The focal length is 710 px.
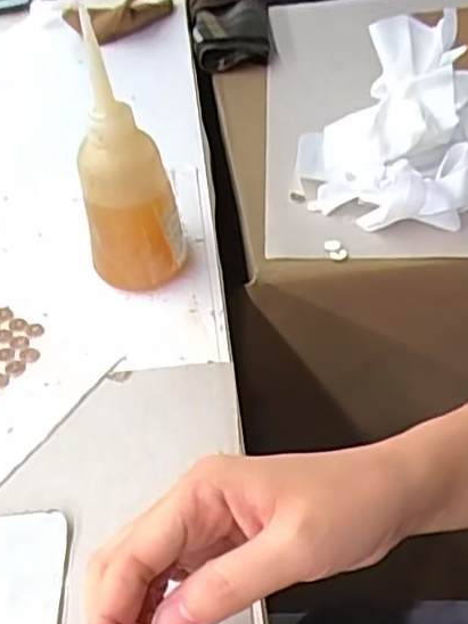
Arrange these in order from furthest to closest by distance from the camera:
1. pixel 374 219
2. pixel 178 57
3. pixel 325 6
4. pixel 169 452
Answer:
pixel 325 6 > pixel 178 57 > pixel 374 219 > pixel 169 452

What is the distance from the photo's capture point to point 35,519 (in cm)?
37.1

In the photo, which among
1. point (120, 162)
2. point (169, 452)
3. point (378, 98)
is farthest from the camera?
point (378, 98)

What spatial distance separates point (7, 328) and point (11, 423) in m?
0.081

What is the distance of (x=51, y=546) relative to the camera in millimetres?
360

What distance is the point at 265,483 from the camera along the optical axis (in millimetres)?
260

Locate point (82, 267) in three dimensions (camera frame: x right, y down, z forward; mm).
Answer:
(-107, -30, 519)

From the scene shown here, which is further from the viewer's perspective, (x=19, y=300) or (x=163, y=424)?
(x=19, y=300)

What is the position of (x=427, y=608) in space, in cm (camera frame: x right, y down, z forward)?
(15.6, 23.7, 53.7)

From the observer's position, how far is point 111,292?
0.504 metres

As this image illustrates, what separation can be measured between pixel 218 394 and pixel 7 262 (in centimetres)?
19.9

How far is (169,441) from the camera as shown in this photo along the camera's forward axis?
41.1 centimetres

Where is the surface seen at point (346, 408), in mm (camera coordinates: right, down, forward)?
(104, 89, 645)

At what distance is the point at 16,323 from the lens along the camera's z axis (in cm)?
48.2

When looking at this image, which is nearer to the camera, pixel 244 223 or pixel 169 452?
pixel 169 452

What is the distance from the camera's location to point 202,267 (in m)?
0.511

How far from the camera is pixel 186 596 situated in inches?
9.60

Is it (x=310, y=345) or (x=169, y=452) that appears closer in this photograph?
(x=169, y=452)

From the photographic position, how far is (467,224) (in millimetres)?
563

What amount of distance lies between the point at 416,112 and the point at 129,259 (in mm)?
273

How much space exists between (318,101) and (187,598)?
0.561 meters

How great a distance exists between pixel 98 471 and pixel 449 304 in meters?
0.327

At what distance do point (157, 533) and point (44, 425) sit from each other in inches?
7.65
